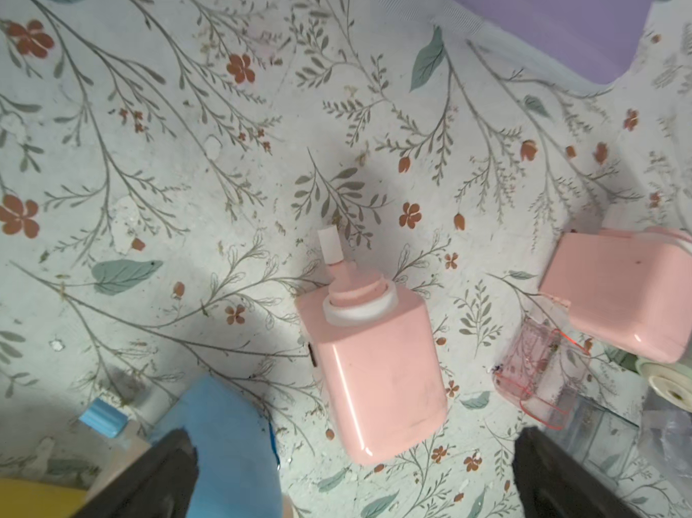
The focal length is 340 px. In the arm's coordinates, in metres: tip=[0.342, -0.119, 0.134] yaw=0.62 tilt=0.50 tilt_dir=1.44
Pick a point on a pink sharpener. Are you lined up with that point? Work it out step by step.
Pink sharpener: at (373, 368)
Spot straight below the gripper: (321, 370)
Offset right in the image ≈ 0.020 m
Offset up in the image ≈ -0.001 m
Image right, in the arm's axes = (cos(yaw), sin(yaw)) = (cos(0.62), sin(0.62)) = (0.814, 0.581)
Image up, in the arm's axes = (-sin(yaw), cos(yaw)) = (-0.581, 0.814)
Move = offset right × image right + offset up × image up = 0.020 × (0.814, 0.581) + (-0.001) × (-0.581, 0.814) = (0.017, 0.011) m
New position = tip + move = (0.342, -0.119) + (0.017, 0.011) = (0.359, -0.108) m
Length of the move = √(0.017² + 0.011²) = 0.02025 m
Lined up (within 0.02 m)? 0.02025 ≥ 0.02, so no
